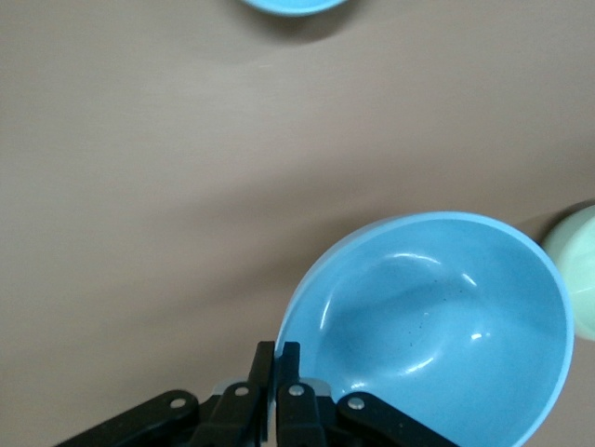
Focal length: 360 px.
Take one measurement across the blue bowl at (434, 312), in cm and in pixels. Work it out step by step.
Actual size ≈ 11.1 cm
Edges: (308, 272), (569, 365)
Size in the image = √((569 − 308)² + (365 − 272)²) = 277 px
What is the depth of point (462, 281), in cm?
17.2
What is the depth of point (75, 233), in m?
0.317
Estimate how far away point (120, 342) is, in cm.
34.1
